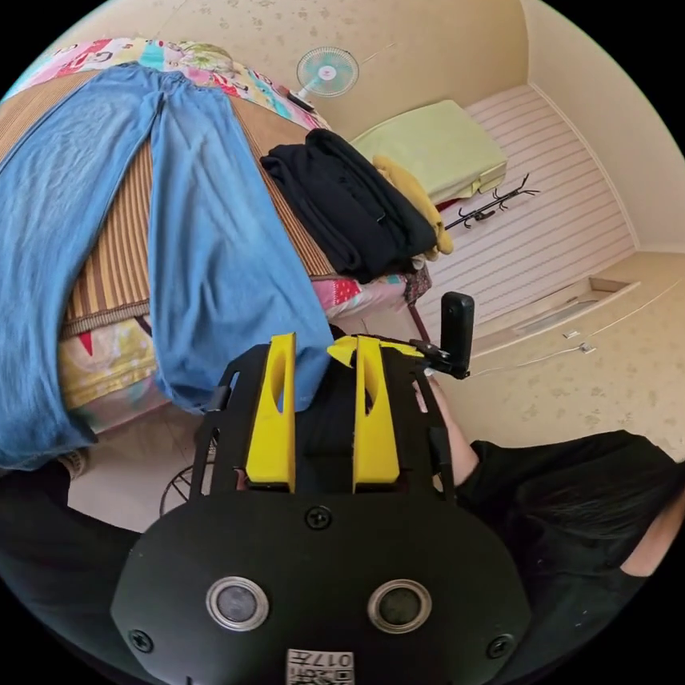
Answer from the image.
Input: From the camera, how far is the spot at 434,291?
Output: 2.22 m
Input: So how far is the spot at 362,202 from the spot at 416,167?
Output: 1.70 m
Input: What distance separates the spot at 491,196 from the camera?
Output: 1.59 m
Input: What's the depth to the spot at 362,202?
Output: 0.42 m
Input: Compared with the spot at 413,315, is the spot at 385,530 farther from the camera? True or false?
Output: False
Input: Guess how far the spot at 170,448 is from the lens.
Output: 0.56 m
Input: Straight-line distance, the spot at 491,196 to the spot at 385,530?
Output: 2.51 m
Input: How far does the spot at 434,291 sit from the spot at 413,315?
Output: 0.36 m
